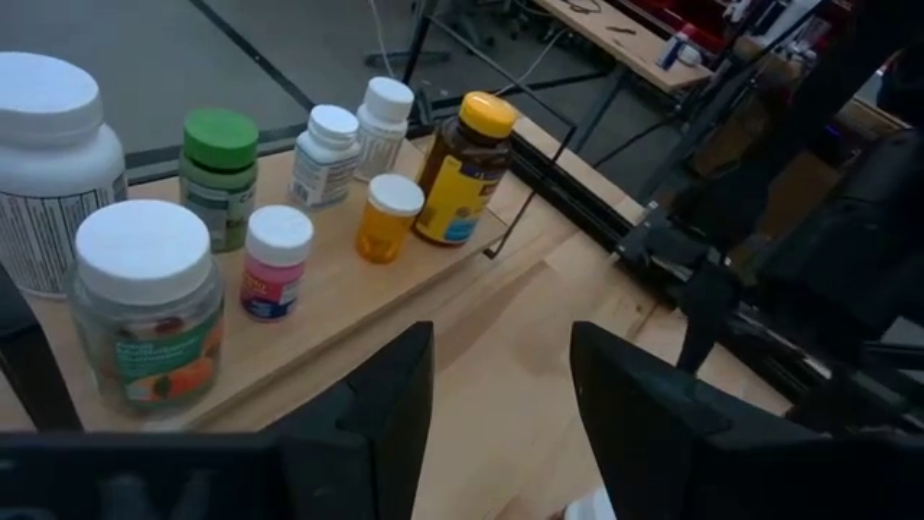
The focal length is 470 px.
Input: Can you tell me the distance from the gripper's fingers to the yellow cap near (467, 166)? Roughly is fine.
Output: Looks like 29 centimeters.
